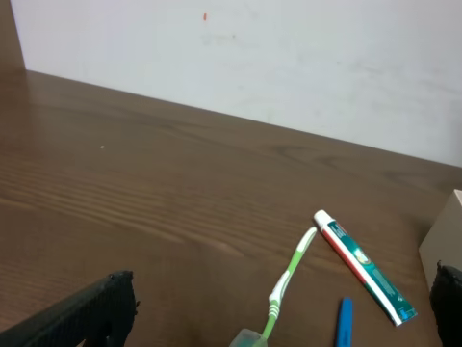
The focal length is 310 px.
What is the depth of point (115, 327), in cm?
8.5
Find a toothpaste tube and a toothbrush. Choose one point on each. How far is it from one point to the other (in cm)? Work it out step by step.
Toothpaste tube: pixel (400, 309), depth ≈ 29.0 cm
Toothbrush: pixel (276, 297), depth ≈ 27.7 cm
Gap in the image plane ≈ 11.7 cm
Depth gap = 29.0 - 27.7 = 1.3 cm
Total distance = sqrt(gap in the image plane^2 + depth gap^2) = sqrt(11.7^2 + 1.3^2) = 11.8 cm
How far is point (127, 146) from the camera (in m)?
0.453
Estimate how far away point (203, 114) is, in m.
0.600
